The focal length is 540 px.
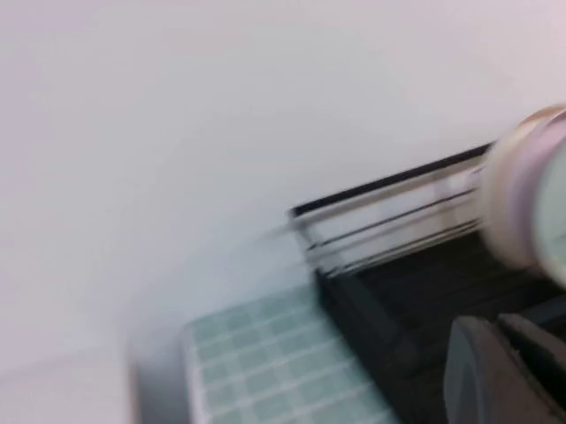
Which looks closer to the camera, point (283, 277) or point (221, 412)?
point (221, 412)

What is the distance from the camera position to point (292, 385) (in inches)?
22.48

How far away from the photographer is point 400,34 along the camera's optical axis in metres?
0.640

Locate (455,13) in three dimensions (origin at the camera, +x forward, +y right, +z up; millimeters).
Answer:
(643, 202, 242)

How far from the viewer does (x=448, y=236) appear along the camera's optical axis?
74.2 cm

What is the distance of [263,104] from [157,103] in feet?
0.398

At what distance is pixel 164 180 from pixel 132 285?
15.2cm

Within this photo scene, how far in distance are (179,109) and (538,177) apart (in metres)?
0.385

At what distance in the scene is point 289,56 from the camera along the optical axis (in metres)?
0.623

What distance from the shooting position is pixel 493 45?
26.33 inches

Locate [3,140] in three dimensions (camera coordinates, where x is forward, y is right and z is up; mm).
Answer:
(600, -311, 86)

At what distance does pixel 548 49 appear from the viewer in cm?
68.7

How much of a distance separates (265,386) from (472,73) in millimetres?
454

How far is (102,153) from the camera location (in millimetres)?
626

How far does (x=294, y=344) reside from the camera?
24.88 inches

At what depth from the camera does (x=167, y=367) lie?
0.765 m

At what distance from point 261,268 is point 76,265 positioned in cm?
23.5

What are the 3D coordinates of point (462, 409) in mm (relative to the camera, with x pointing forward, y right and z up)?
(103, 34, -37)

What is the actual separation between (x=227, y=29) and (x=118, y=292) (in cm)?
35.8
